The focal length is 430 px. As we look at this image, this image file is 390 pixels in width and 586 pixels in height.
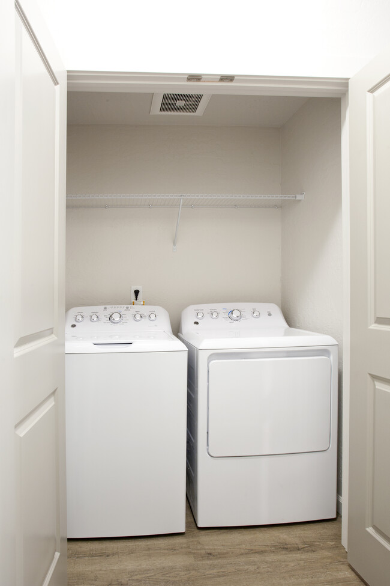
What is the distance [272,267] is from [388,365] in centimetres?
157

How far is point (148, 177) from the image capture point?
2.79 m

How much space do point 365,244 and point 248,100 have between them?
1331 mm

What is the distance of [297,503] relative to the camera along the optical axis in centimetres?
195

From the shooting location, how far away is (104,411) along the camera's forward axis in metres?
1.81

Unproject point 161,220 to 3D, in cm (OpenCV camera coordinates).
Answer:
(-22, -47, 280)

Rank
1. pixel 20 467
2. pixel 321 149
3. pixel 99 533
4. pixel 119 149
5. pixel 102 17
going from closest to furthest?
pixel 20 467 < pixel 102 17 < pixel 99 533 < pixel 321 149 < pixel 119 149

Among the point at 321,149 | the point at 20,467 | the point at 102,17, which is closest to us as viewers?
the point at 20,467

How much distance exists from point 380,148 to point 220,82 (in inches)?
24.5

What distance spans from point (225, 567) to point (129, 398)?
738mm

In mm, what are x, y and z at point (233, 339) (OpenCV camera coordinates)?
(173, 206, 1927)

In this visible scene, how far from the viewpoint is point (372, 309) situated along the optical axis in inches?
58.4

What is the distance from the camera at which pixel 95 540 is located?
184 cm

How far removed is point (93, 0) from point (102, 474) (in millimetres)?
1797

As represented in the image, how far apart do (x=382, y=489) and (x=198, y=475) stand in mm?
778

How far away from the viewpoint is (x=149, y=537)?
1863 mm

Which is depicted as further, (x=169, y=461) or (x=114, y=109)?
(x=114, y=109)

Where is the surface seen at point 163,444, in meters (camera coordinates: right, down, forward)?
(-0.13, 0.64, 1.84)

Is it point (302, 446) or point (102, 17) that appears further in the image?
point (302, 446)

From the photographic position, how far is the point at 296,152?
2629 millimetres

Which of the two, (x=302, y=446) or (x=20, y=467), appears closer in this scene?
(x=20, y=467)

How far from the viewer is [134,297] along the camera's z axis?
2758 mm

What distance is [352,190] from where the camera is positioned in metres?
1.61
